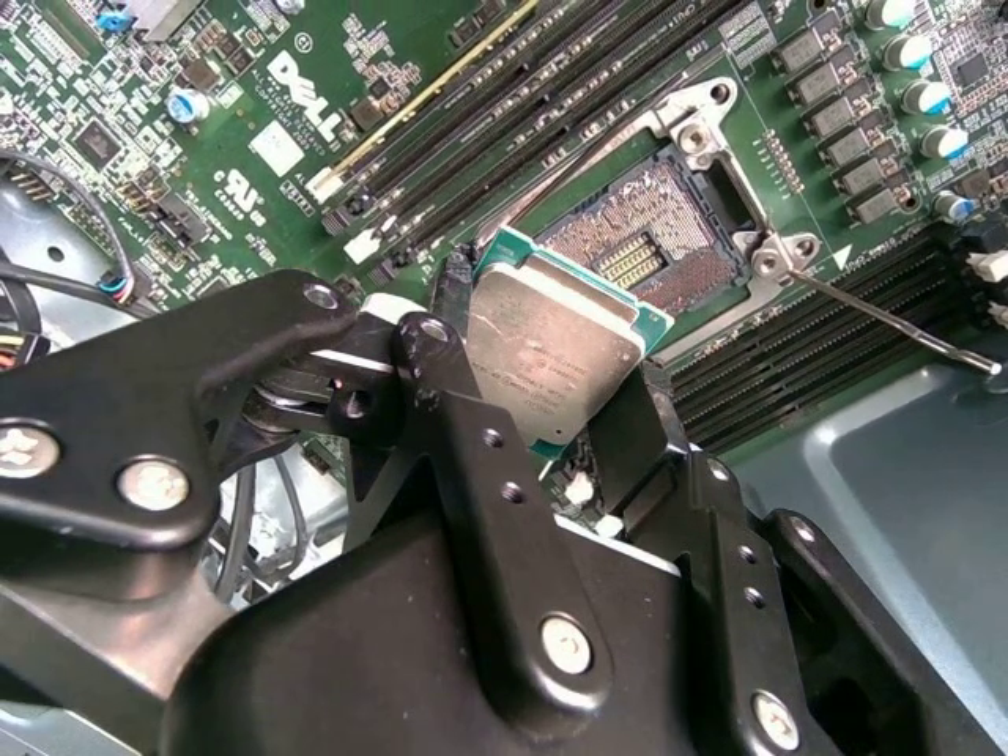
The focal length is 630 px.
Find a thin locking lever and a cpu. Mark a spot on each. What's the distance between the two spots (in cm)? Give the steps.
Thin locking lever: pixel (898, 323), depth ≈ 15.3 cm
Cpu: pixel (553, 353), depth ≈ 14.6 cm
Gap in the image plane ≈ 8.7 cm
Depth gap = 15.3 - 14.6 = 0.7 cm
Straight-line distance = √(gap in the image plane² + depth gap²) = √(8.7² + 0.7²) = 8.7 cm
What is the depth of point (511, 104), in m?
0.179
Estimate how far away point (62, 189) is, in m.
0.201
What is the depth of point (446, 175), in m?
0.189
